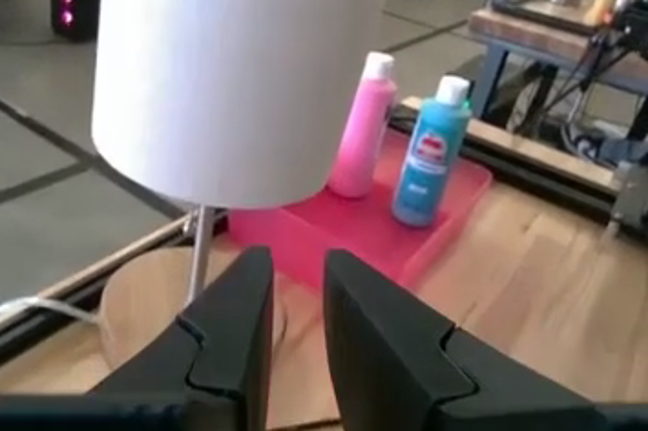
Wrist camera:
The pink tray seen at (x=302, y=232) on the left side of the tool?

no

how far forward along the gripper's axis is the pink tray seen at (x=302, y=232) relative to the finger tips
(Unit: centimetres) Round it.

Looks like 38 cm.

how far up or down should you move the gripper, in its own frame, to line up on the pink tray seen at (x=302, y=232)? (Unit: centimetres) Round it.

It's 16 cm down in the gripper's frame.

